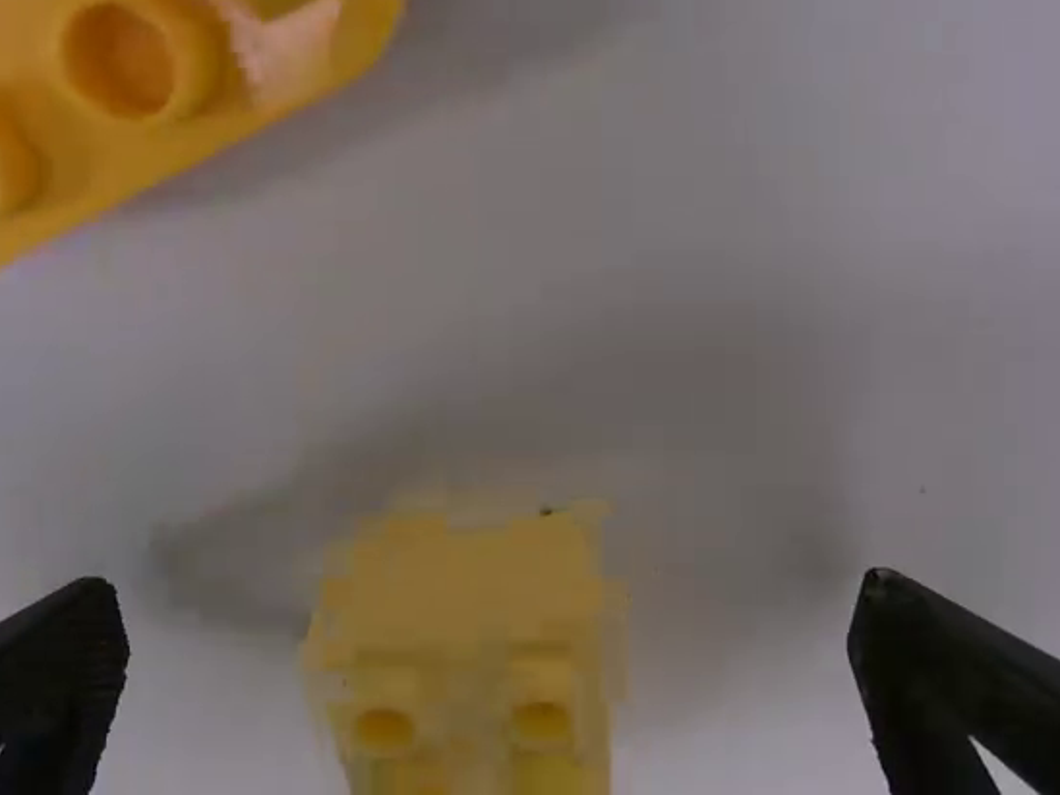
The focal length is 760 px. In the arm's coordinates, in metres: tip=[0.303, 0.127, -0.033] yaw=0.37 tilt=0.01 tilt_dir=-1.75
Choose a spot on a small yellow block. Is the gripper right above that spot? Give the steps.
Small yellow block: pixel (469, 631)
Where the gripper would land: (485, 617)
Offset right in the picture ≈ -0.001 m
Offset up in the picture ≈ 0.012 m
Picture right, in the arm's axes = (cos(yaw), sin(yaw)) = (cos(0.37), sin(0.37)) = (0.932, 0.362)
Picture up, in the arm's axes = (-sin(yaw), cos(yaw)) = (-0.362, 0.932)
Move = offset right × picture right + offset up × picture up = -0.001 × (0.932, 0.362) + 0.012 × (-0.362, 0.932) = (-0.005, 0.011) m
New position = tip + move = (0.303, 0.127) + (-0.005, 0.011) = (0.298, 0.138) m
Distance to move = √((-0.005)² + 0.011²) = 0.012 m
Lined up (within 0.02 m)? 0.012 < 0.02, so yes
